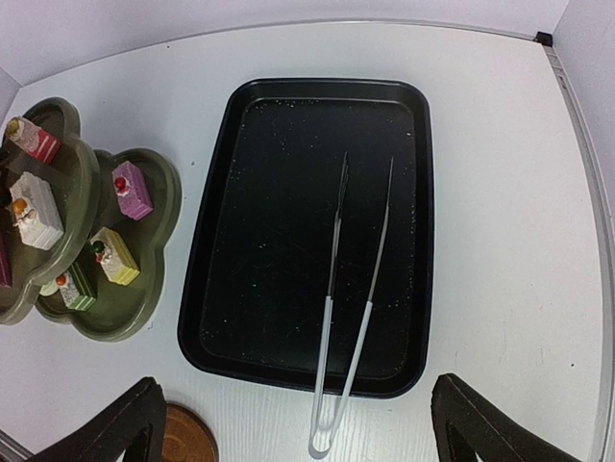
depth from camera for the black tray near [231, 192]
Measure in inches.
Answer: I'd estimate 14.5in.
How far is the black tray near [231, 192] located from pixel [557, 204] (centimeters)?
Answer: Best guess: 38.6cm.
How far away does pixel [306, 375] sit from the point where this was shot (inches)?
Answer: Looks like 11.7in.
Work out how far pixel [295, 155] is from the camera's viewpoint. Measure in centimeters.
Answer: 37.1cm from the camera.
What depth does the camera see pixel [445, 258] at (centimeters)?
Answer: I'd estimate 31.3cm.
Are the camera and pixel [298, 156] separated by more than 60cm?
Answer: No.
